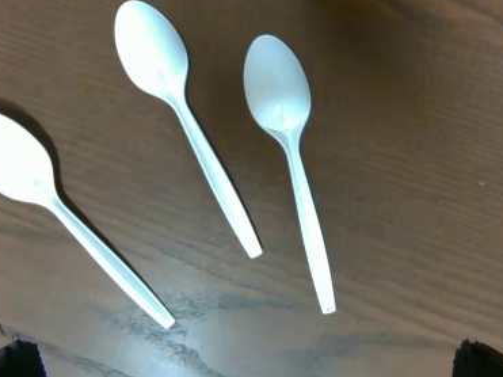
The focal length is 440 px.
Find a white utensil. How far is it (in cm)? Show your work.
Position in the image: (153, 58)
Edge pixels: (126, 2), (253, 256)
Apparent size = sqrt((253 - 126)^2 + (256 - 2)^2) = 284 px
Actual size: about 16.8 cm
Distance = focal length * actual size / apparent size = 440 * 16.8 / 284 = 26.0 cm
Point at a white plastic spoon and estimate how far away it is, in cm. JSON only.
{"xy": [6, 153], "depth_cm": 25.6}
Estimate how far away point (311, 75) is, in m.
0.261
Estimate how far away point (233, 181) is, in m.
0.263
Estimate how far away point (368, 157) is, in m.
0.263
